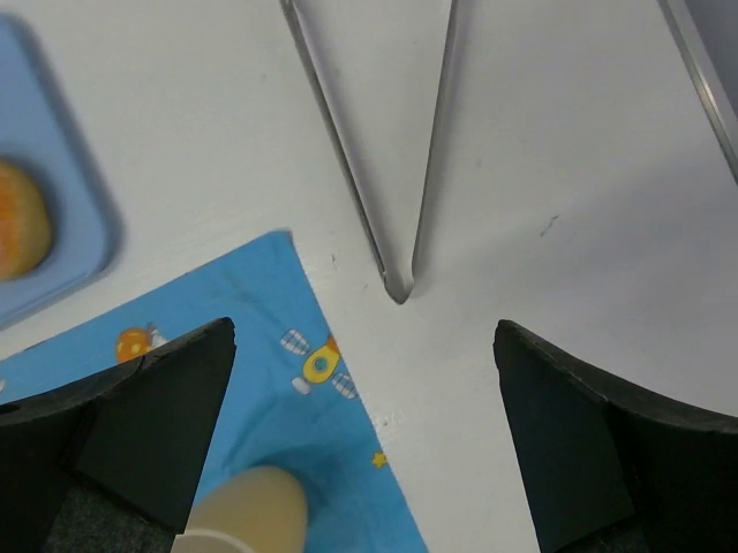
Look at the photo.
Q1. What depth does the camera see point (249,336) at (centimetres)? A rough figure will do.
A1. 33 cm

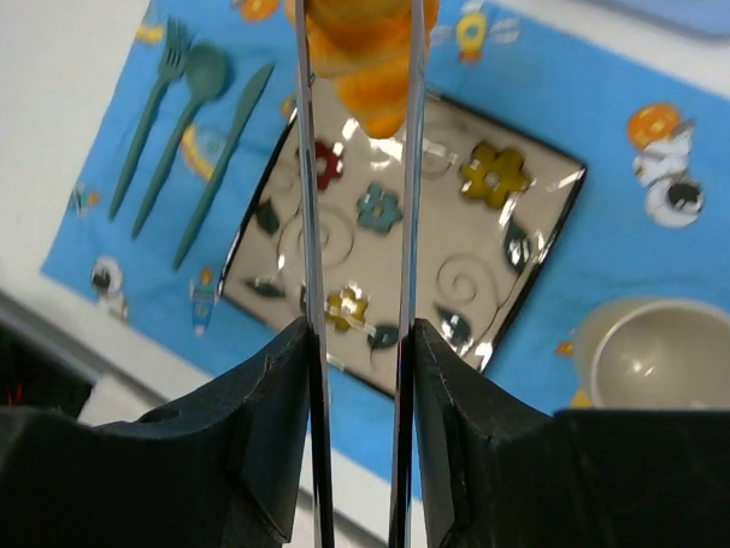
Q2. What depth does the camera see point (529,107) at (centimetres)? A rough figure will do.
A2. 33 cm

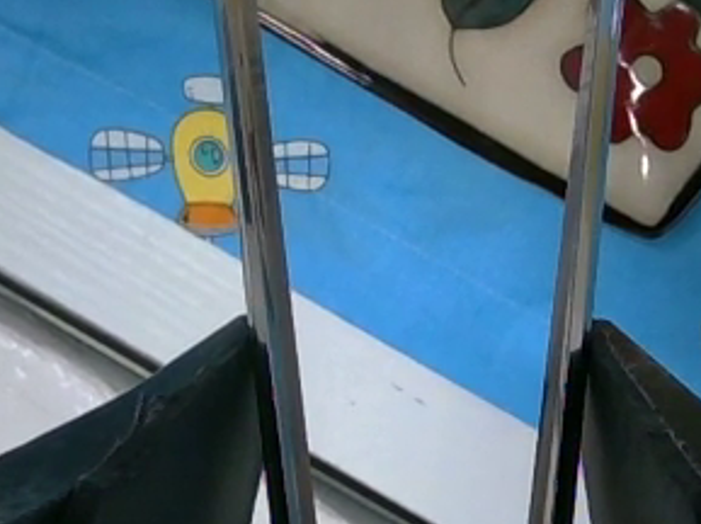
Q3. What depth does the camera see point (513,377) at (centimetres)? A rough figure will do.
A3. 28 cm

